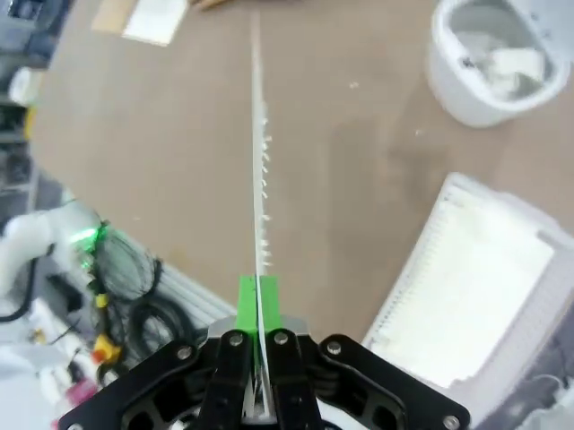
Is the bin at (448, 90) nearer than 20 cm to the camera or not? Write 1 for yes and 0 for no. 0
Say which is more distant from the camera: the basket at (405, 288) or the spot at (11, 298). The spot at (11, 298) is further.
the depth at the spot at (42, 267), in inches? About 33.9 in.
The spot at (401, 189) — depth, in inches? Looks like 15.9 in.
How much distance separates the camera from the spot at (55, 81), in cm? Looks like 60.4 cm.
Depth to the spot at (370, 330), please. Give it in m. Its depth is about 0.441 m.
